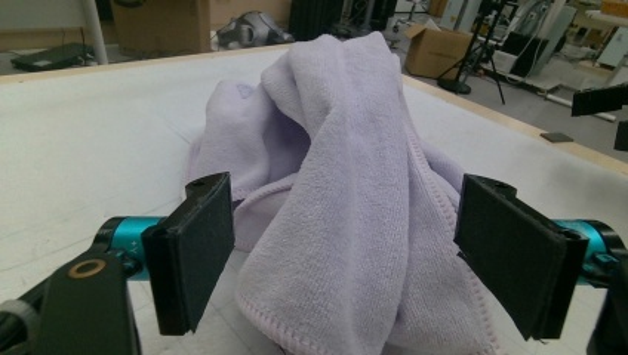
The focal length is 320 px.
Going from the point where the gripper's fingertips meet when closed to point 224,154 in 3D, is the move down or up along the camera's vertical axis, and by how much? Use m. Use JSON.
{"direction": "up", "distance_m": 0.021}

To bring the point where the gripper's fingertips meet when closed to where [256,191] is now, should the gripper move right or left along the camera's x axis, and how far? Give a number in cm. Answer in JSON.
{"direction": "left", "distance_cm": 3.9}

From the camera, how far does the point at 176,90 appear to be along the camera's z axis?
13.03 inches

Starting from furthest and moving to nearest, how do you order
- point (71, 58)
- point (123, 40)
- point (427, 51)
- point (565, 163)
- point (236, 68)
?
1. point (427, 51)
2. point (123, 40)
3. point (71, 58)
4. point (236, 68)
5. point (565, 163)

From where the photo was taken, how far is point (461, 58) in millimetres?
2540

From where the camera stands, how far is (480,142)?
0.344 m

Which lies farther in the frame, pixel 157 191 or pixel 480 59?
pixel 480 59

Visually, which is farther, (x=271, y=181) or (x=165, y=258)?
(x=271, y=181)

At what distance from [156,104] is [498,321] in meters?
0.315

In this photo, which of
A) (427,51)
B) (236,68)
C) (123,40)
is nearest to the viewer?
(236,68)

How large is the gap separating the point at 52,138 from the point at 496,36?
349.0 centimetres

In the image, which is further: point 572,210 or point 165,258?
point 572,210

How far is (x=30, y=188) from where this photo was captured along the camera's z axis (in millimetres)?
193

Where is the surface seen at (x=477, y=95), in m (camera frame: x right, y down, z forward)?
(1.266, -0.637, 2.481)

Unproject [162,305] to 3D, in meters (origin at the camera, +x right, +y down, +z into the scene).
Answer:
(-0.032, 0.027, 0.066)

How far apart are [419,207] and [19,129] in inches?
11.32

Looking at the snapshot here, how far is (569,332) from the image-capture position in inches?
6.72

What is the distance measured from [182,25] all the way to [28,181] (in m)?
2.105

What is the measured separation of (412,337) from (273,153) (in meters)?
0.124

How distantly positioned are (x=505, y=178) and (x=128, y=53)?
2355 mm

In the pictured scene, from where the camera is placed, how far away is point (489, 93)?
255.5 centimetres

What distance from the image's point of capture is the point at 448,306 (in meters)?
0.127

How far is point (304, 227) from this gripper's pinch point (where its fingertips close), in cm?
1.9

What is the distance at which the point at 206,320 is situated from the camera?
0.146 m

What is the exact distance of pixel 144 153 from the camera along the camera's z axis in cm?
23.8

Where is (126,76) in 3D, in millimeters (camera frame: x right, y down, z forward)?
(-200, -108, 340)

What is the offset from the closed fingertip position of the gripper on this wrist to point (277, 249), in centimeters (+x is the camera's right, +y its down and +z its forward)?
(-2.3, 1.9, 0.5)
